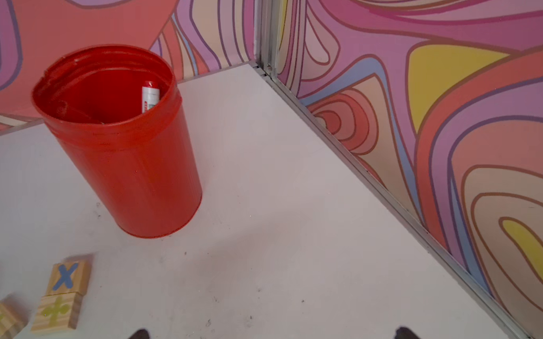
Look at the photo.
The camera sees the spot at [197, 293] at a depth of 269mm.
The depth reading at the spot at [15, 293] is 257mm.
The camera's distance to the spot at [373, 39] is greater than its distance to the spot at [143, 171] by 141mm.
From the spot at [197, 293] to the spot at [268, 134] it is 242mm.
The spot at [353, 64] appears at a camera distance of 407mm.
